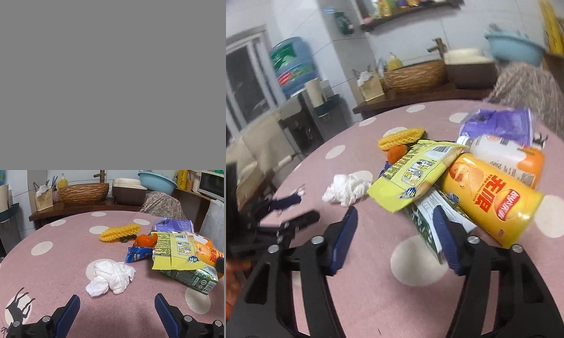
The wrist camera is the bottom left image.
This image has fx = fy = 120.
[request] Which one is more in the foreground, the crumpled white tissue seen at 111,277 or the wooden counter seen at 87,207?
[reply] crumpled white tissue
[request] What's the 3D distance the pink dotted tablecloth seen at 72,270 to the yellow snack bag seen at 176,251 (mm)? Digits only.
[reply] 207
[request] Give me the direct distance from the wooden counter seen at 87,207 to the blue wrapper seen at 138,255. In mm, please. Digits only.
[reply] 576
